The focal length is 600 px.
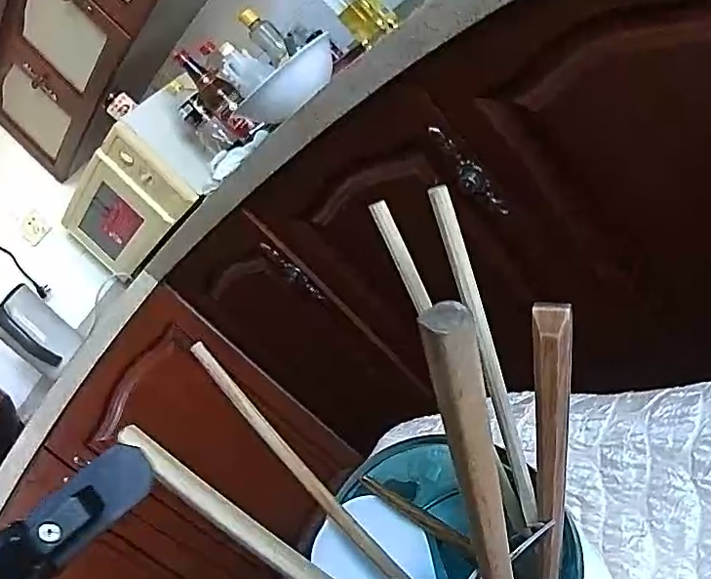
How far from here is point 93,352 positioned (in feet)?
3.726

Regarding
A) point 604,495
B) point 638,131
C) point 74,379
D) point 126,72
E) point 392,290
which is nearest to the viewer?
point 604,495

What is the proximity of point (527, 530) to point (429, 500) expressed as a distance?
0.088 meters

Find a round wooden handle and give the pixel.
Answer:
(461, 441)

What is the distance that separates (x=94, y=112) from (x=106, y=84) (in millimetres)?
130

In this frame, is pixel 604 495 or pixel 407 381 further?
pixel 407 381

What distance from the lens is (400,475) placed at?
25.7 cm

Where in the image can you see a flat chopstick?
[551, 422]

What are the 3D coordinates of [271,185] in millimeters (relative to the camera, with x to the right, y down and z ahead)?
(-130, -163, 913)

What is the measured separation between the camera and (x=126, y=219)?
4.926 ft

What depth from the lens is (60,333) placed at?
129.9 centimetres

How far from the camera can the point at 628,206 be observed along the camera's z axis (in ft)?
2.133

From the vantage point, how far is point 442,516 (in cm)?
25.3

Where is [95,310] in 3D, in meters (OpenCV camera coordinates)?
(-0.747, 0.019, 1.622)

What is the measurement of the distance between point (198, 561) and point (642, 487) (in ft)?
3.636

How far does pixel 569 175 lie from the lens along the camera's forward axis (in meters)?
0.664

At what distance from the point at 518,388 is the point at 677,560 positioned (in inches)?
29.28

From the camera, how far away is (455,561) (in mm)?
247

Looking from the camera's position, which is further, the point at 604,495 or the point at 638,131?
the point at 638,131
